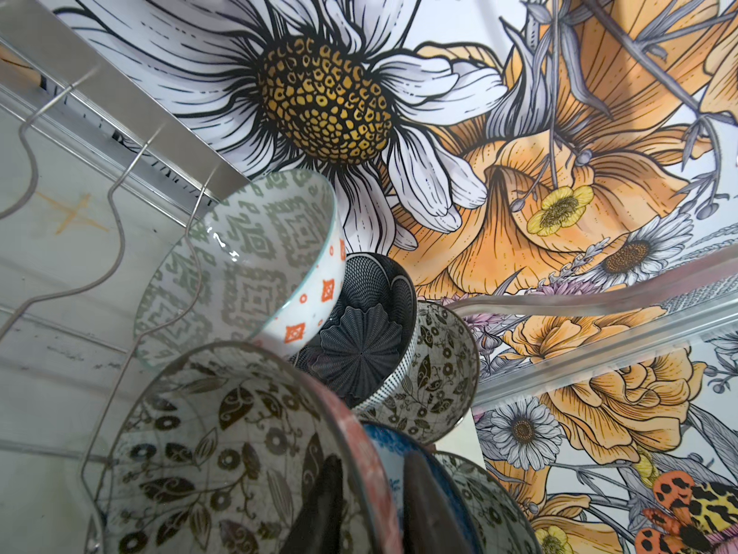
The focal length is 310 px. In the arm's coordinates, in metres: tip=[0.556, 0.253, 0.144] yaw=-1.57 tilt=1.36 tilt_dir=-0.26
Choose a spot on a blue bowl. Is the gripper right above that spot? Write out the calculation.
Blue bowl: at (389, 448)
Going straight down, the gripper lands at: (162, 530)
Gap right in the image ≈ 0.053 m
Gap up in the image ≈ 0.027 m
Image right, in the arm's axes = (cos(yaw), sin(yaw)) = (cos(-1.57), sin(-1.57)) = (0.001, -1.000)
Image up, in the arm's axes = (-sin(yaw), cos(yaw)) = (1.000, 0.001)
Move = gap right × image right + gap up × image up = 0.053 × (0.001, -1.000) + 0.027 × (1.000, 0.001) = (0.027, -0.053) m
New position = tip + move = (0.556, 0.253) + (0.027, -0.053) = (0.583, 0.200) m
Length of the move = √(0.027² + (-0.053)²) = 0.059 m
Lined up (within 0.02 m)? 0.059 ≥ 0.02, so no
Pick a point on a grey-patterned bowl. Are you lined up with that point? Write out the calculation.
Grey-patterned bowl: at (246, 268)
Going straight down, the gripper lands at: (162, 530)
Gap right in the image ≈ -0.026 m (measured in the arm's xy plane; from this camera angle, the point appears right of the landing spot)
Gap up in the image ≈ 0.125 m
Image right, in the arm's axes = (cos(yaw), sin(yaw)) = (cos(-1.57), sin(-1.57)) = (0.001, -1.000)
Image up, in the arm's axes = (-sin(yaw), cos(yaw)) = (1.000, 0.001)
Move = gap right × image right + gap up × image up = -0.026 × (0.001, -1.000) + 0.125 × (1.000, 0.001) = (0.125, 0.026) m
New position = tip + move = (0.556, 0.253) + (0.125, 0.026) = (0.681, 0.279) m
Length of the move = √(0.125² + 0.026²) = 0.128 m
Lined up (within 0.02 m)? 0.128 ≥ 0.02, so no
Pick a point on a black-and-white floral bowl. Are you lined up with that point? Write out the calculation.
Black-and-white floral bowl: at (437, 379)
Going straight down, the gripper lands at: (162, 530)
Gap right in the image ≈ 0.152 m
Gap up in the image ≈ 0.112 m
Image right, in the arm's axes = (cos(yaw), sin(yaw)) = (cos(-1.57), sin(-1.57)) = (0.001, -1.000)
Image up, in the arm's axes = (-sin(yaw), cos(yaw)) = (1.000, 0.001)
Move = gap right × image right + gap up × image up = 0.152 × (0.001, -1.000) + 0.112 × (1.000, 0.001) = (0.112, -0.152) m
New position = tip + move = (0.556, 0.253) + (0.112, -0.152) = (0.668, 0.101) m
Length of the move = √(0.112² + (-0.152)²) = 0.189 m
Lined up (within 0.02 m)? 0.189 ≥ 0.02, so no
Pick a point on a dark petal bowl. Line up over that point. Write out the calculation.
Dark petal bowl: at (360, 345)
Going straight down, the gripper lands at: (162, 530)
Gap right in the image ≈ 0.070 m
Gap up in the image ≈ 0.111 m
Image right, in the arm's axes = (cos(yaw), sin(yaw)) = (cos(-1.57), sin(-1.57)) = (0.001, -1.000)
Image up, in the arm's axes = (-sin(yaw), cos(yaw)) = (1.000, 0.001)
Move = gap right × image right + gap up × image up = 0.070 × (0.001, -1.000) + 0.111 × (1.000, 0.001) = (0.111, -0.070) m
New position = tip + move = (0.556, 0.253) + (0.111, -0.070) = (0.667, 0.183) m
Length of the move = √(0.111² + (-0.070)²) = 0.131 m
Lined up already (within 0.02 m)? 0.131 ≥ 0.02, so no
